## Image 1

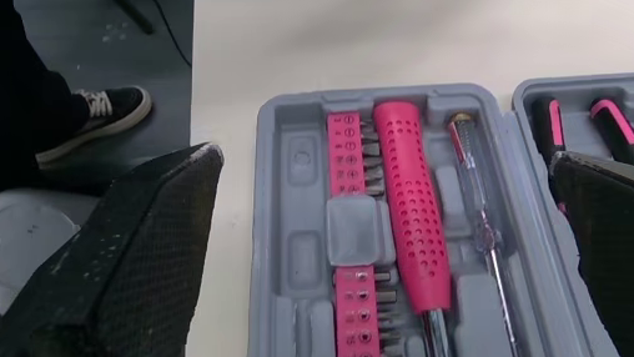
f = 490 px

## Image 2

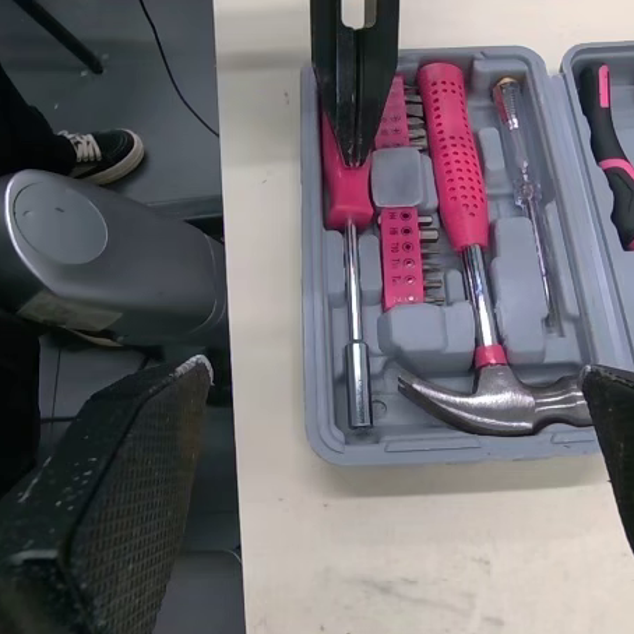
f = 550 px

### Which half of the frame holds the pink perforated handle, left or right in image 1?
right

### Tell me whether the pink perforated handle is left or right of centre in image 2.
right

